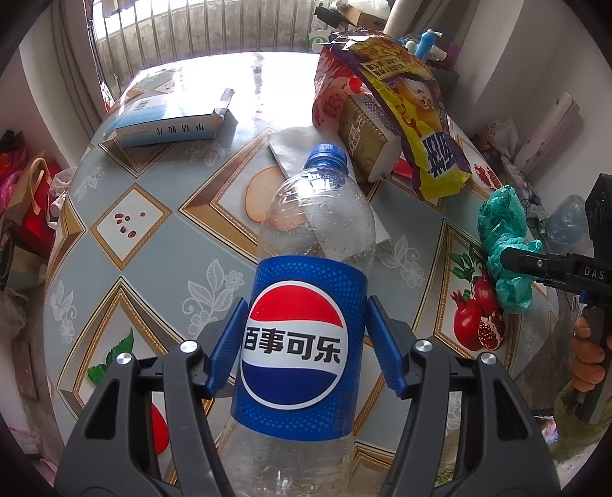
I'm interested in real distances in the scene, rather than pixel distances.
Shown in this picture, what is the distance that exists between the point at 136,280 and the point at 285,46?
2.318 metres

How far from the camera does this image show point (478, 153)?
292 mm

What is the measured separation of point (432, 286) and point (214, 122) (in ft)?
0.843

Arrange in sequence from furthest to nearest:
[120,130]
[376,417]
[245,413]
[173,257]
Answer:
[120,130] > [173,257] > [376,417] > [245,413]

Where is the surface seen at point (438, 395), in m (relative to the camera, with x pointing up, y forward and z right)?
(-0.045, 0.051, 0.039)

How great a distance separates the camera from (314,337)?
0.088 metres

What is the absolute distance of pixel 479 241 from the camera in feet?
0.661

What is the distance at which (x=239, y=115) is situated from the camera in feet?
0.814

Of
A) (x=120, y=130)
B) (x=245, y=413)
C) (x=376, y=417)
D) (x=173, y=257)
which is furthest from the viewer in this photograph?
(x=120, y=130)

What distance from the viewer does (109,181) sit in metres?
0.182

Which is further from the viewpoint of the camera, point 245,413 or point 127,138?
point 127,138

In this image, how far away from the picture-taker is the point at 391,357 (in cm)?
7.8

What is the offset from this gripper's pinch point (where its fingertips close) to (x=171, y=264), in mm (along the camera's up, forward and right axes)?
(19, 25, -102)

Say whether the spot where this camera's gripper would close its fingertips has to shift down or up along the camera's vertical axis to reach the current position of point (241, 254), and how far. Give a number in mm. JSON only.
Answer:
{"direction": "up", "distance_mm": 27}

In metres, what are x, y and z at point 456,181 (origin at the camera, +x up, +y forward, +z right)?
(0.057, 0.179, 0.137)

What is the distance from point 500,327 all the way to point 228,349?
23.2 cm

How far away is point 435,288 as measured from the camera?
0.562ft

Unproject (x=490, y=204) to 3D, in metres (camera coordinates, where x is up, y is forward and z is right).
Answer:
(0.037, 0.174, 0.176)

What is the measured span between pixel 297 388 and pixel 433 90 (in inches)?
11.47

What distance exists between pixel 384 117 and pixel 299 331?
0.187 m

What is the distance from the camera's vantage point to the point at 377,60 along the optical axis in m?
0.161

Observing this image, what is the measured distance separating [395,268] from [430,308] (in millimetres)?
44

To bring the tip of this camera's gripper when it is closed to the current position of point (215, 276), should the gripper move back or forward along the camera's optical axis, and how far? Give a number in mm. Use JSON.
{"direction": "forward", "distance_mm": 26}

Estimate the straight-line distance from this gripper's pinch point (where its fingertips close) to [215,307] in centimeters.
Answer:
6.5

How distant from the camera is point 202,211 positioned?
18.0 cm

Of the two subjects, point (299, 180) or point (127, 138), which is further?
point (127, 138)

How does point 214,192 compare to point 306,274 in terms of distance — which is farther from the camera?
point 214,192
